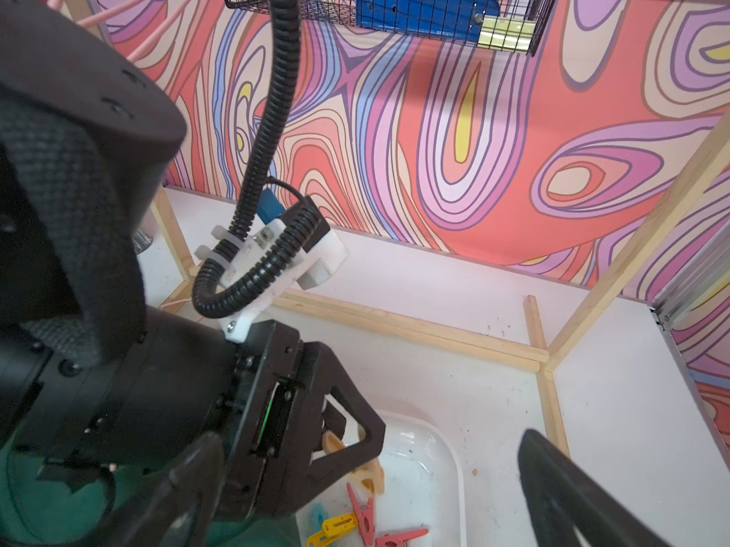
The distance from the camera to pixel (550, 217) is 58.2 cm.
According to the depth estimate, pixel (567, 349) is 41.2 cm from the camera.
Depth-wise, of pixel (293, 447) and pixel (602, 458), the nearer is pixel (293, 447).
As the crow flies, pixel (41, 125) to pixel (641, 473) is 58.2 cm.
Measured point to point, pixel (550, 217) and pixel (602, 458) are 38.1 cm apart.
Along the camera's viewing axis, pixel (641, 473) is 37.7 cm out.
